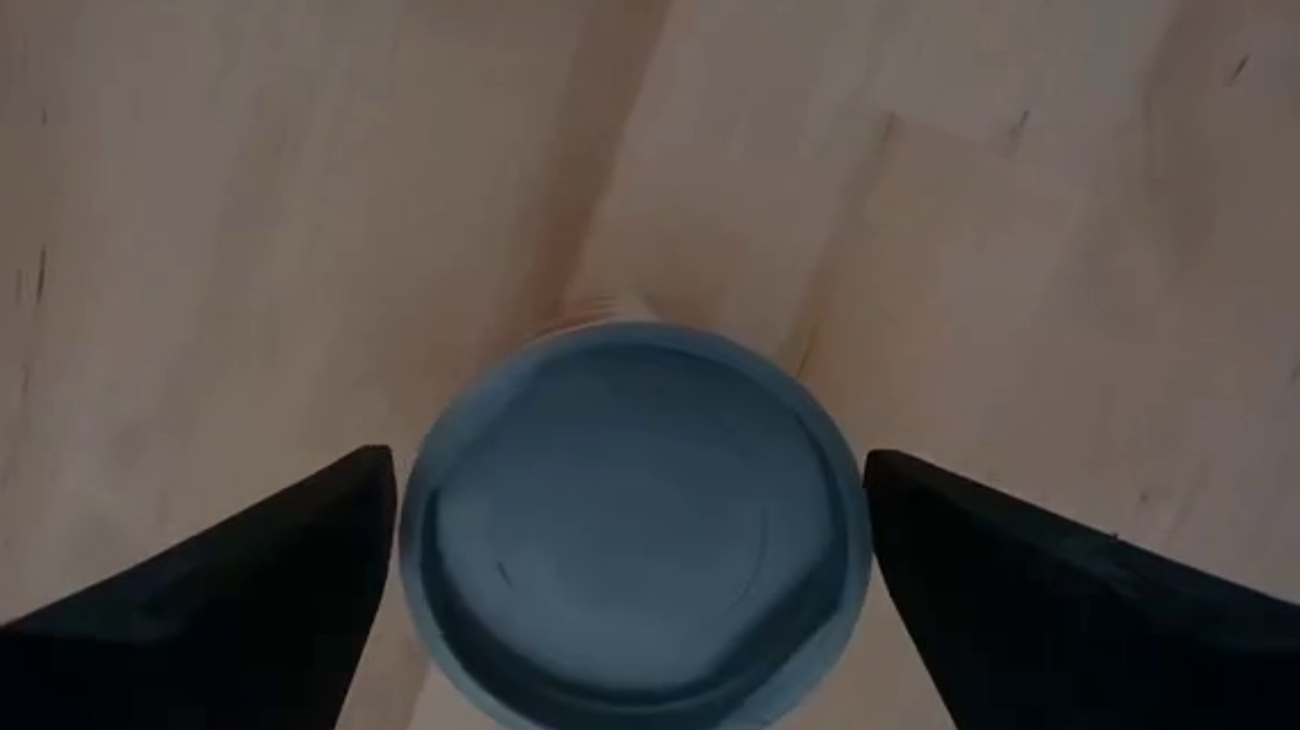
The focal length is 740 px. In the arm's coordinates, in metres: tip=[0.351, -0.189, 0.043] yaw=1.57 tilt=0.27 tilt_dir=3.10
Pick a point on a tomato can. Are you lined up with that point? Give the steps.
Tomato can: at (628, 539)
Spot straight below the gripper: (642, 487)
Error right in the image ≈ -0.002 m
Error up in the image ≈ -0.007 m
Image right, in the arm's axes = (cos(yaw), sin(yaw)) = (cos(1.57), sin(1.57)) = (0.001, 1.000)
Image up, in the arm's axes = (-sin(yaw), cos(yaw)) = (-1.000, 0.001)
Move = error right × image right + error up × image up = -0.002 × (0.001, 1.000) + (-0.007) × (-1.000, 0.001) = (0.007, -0.002) m
Goal = tip + move = (0.351, -0.189) + (0.007, -0.002) = (0.358, -0.191) m
Distance to move = √(0.007² + (-0.002)²) = 0.007 m
Lined up (within 0.02 m)? 0.007 < 0.02, so yes
